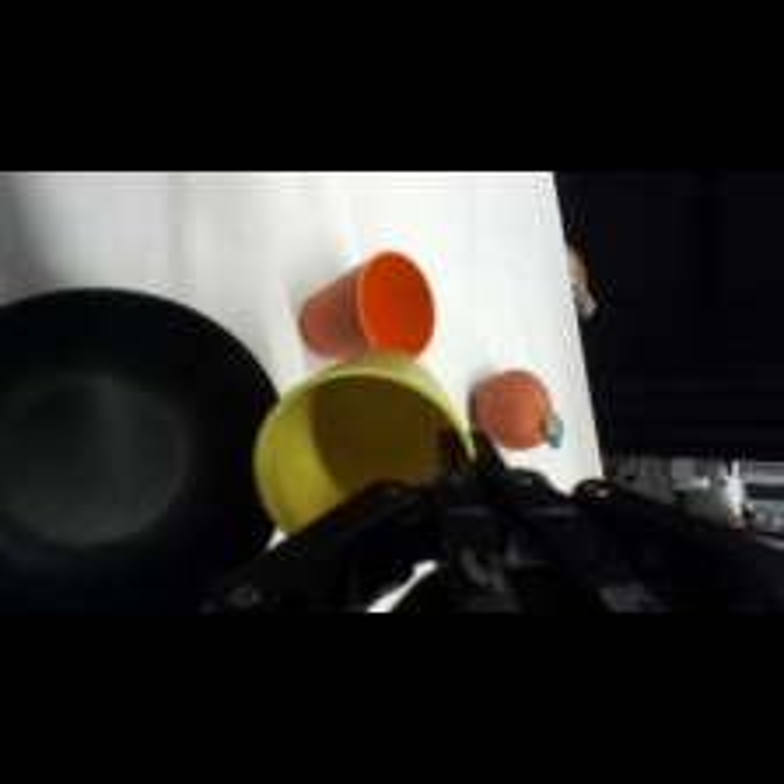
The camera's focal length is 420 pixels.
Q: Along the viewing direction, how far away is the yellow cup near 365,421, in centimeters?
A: 20.6 centimeters
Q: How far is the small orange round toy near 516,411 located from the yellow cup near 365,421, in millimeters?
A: 288 millimeters
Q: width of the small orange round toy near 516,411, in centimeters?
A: 8.3 centimeters
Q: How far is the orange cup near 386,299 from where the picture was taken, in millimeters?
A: 351 millimeters
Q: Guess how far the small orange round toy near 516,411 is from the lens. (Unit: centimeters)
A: 45.4 centimeters
